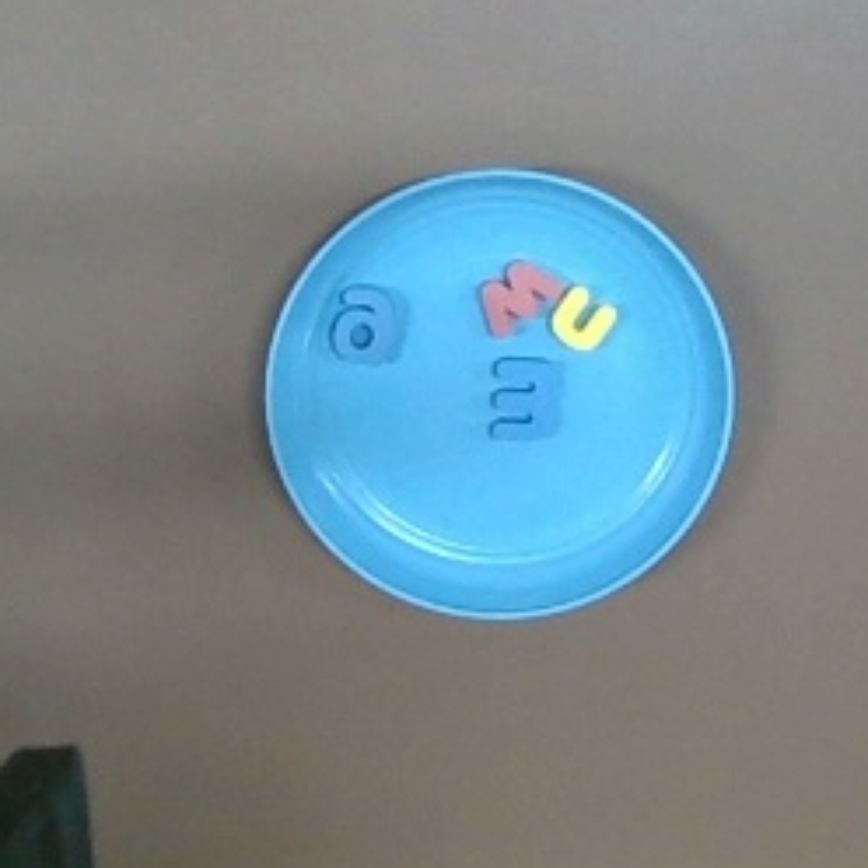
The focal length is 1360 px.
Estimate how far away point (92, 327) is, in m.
0.586
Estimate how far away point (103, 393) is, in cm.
59.2
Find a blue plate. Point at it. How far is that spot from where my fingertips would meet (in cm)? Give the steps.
Where the fingertips would meet: pixel (492, 761), depth ≈ 16.4 cm
Blue plate: pixel (498, 386), depth ≈ 58.9 cm
Ahead = object depth - fingertip depth = 58.9 - 16.4 = 42.5 cm
Right of the fingertips ≈ -2.5 cm
Down from the fingertips ≈ -0.9 cm
Total distance = √(ahead² + right² + down²) = √(42.5² + (-2.5)² + (-0.9)²) = 42.6 cm
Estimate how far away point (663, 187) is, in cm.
58.0
